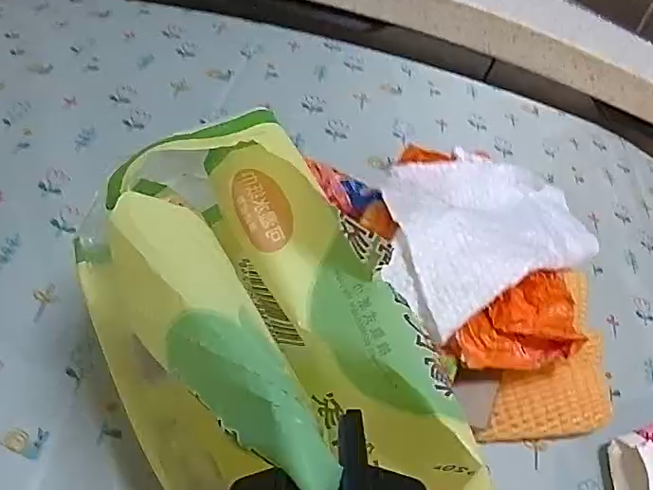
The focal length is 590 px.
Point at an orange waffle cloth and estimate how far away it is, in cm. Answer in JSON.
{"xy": [565, 397], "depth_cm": 28.4}
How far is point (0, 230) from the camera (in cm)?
28.5
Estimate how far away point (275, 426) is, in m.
0.099
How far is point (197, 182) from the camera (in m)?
0.140
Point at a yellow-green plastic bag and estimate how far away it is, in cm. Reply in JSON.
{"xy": [239, 316], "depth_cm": 11.4}
